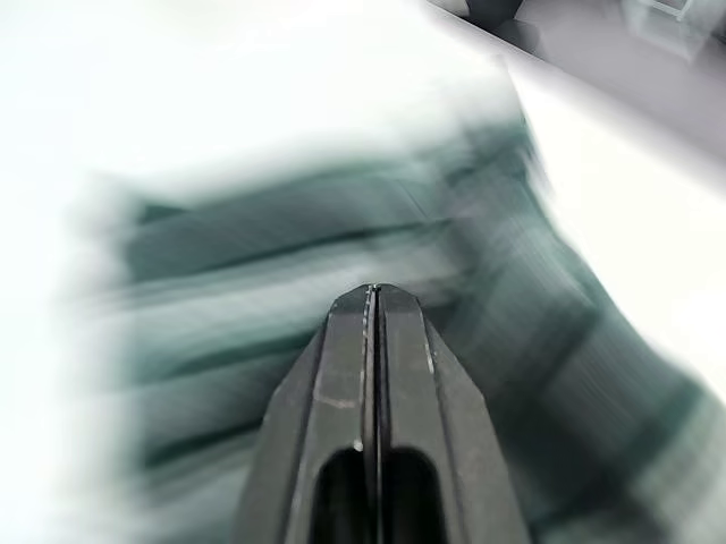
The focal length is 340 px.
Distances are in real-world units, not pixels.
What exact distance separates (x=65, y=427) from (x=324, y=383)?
0.096 m

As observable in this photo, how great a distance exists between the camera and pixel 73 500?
94 millimetres

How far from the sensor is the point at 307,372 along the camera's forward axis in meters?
0.064

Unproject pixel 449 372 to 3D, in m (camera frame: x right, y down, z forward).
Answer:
(0.016, 0.015, 0.063)

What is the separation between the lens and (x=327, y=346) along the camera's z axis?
67 mm

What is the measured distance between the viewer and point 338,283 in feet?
0.319

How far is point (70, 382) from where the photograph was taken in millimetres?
108

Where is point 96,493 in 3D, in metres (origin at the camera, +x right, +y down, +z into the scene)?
(-0.073, 0.057, 0.095)

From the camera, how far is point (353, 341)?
6.8 centimetres

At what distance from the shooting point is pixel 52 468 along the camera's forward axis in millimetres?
97

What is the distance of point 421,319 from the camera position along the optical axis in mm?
72

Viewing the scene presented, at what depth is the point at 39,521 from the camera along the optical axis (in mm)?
93

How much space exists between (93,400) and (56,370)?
0.060 ft

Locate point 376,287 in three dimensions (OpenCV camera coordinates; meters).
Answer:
(0.004, -0.001, 0.083)

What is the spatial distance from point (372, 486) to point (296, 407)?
1.8 cm
